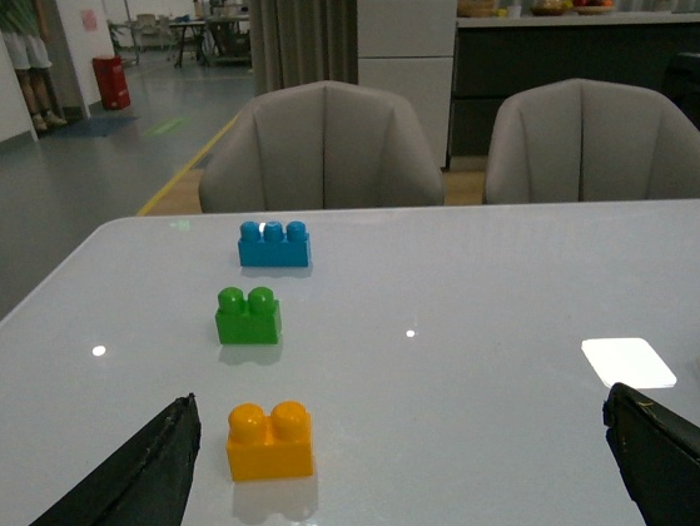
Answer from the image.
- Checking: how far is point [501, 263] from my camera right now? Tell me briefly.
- Somewhere near 71.2 cm.
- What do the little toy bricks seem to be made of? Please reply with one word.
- Plastic
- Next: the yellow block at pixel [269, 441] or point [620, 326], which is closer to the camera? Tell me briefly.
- The closer one is the yellow block at pixel [269, 441].
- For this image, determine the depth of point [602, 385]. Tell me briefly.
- Looks like 47.1 cm.
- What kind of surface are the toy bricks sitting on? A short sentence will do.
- They are sitting on a glossy white tabletop.
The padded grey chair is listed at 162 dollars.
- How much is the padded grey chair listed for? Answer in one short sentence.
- The padded grey chair is listed at 162 dollars.
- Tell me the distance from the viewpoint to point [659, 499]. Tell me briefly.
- Roughly 8.2 cm.
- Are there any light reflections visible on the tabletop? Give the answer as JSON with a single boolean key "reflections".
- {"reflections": true}
